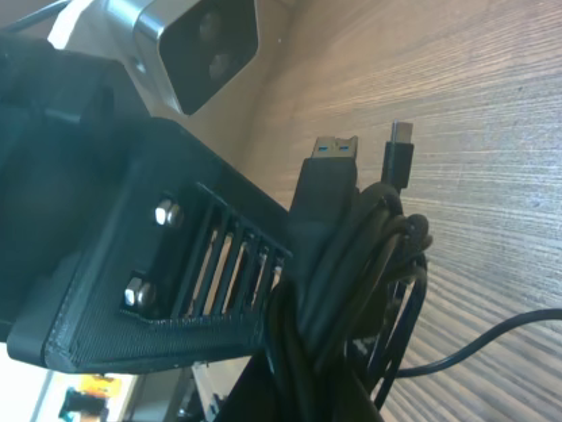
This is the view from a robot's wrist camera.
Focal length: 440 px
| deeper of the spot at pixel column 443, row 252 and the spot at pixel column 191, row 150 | the spot at pixel column 443, row 252 |
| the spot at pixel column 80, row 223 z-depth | 4.0 in |
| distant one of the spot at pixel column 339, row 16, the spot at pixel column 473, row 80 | the spot at pixel column 339, row 16 |
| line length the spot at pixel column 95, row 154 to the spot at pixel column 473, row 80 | 10.6 in |
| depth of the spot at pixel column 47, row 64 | 3.8 in |
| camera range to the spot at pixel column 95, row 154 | 4.0 in |
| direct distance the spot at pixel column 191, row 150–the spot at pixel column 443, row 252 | 8.0 in |
